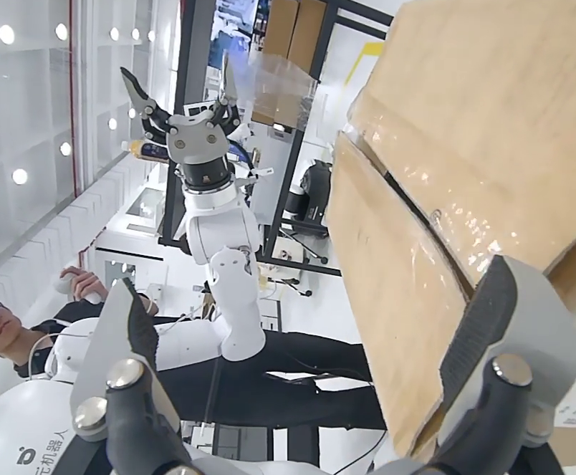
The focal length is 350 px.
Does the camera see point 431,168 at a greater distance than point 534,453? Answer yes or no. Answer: yes
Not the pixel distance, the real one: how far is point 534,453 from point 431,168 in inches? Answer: 6.7 in
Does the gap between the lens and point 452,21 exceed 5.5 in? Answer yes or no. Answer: yes
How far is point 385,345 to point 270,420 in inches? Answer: 37.2 in
